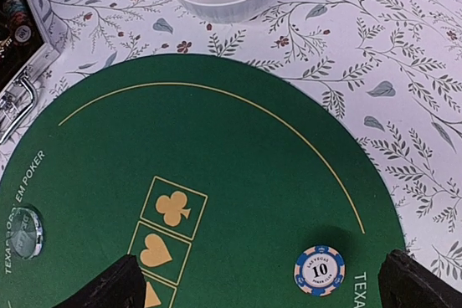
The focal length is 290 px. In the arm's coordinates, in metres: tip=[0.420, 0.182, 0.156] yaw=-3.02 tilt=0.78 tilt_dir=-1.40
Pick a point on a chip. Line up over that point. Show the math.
Chip: at (319, 269)
Spot straight below the gripper: (269, 244)
Gap right in the image ≈ 0.039 m
Gap up in the image ≈ -0.021 m
Image right, in the arm's axes = (cos(yaw), sin(yaw)) = (cos(-3.02), sin(-3.02)) = (-0.993, -0.121)
Image up, in the arm's axes = (-sin(yaw), cos(yaw)) = (0.121, -0.993)
Move = gap right × image right + gap up × image up = 0.039 × (-0.993, -0.121) + (-0.021) × (0.121, -0.993) = (-0.041, 0.016) m
Goal = tip + move = (0.420, 0.182) + (-0.041, 0.016) = (0.379, 0.198) m
Distance to move = √((-0.041)² + 0.016²) = 0.044 m
Already lined up (within 0.02 m)? 0.044 ≥ 0.02, so no
